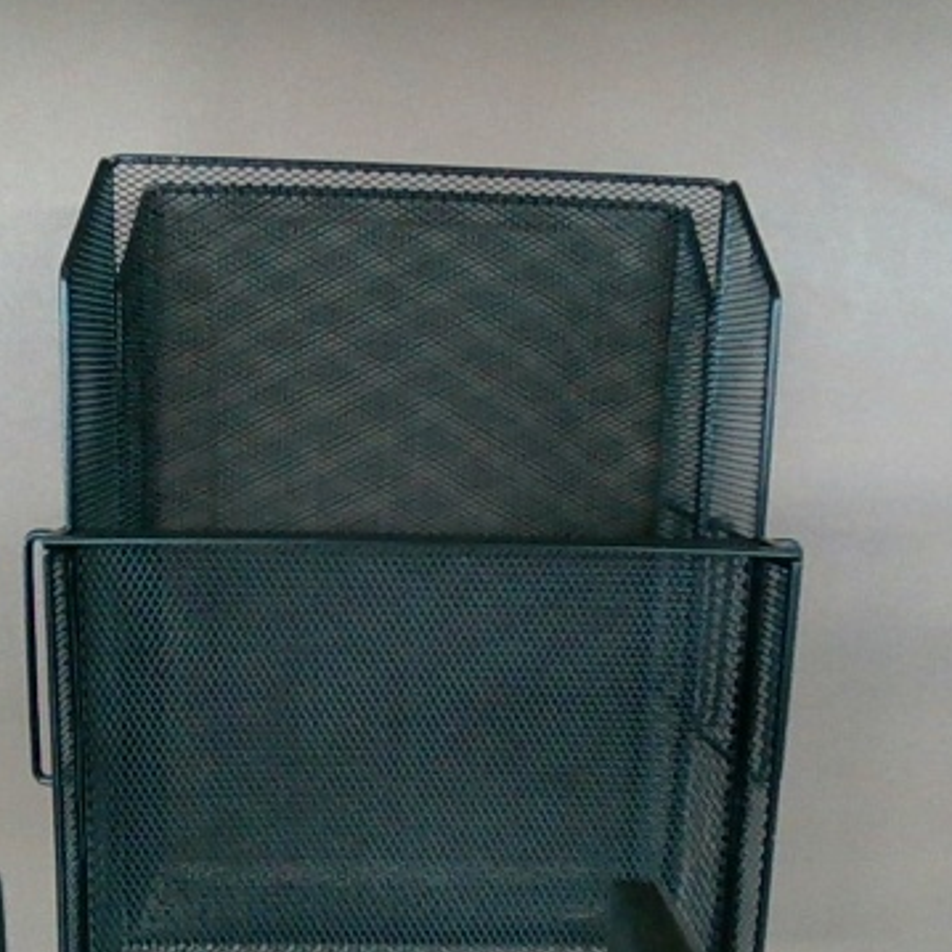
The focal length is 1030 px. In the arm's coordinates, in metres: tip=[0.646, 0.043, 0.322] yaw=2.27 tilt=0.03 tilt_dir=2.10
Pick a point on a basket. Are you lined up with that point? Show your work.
Basket: at (361, 765)
Going straight down, the gripper lands at: (336, 576)
Offset right in the image: about 0.012 m
Offset up in the image: about -0.088 m
Image right, in the arm's axes = (cos(yaw), sin(yaw)) = (cos(2.27), sin(2.27)) = (-0.644, 0.765)
Image up, in the arm's axes = (-sin(yaw), cos(yaw)) = (-0.765, -0.644)
Move = offset right * image right + offset up * image up = 0.012 * (-0.644, 0.765) + (-0.088) * (-0.765, -0.644) = (0.060, 0.066) m
Target = tip + move = (0.646, 0.043) + (0.060, 0.066) = (0.706, 0.109) m
Length of the move = sqrt(0.060^2 + 0.066^2) = 0.089 m
Lined up (within 0.02 m)? 0.089 >= 0.02, so no
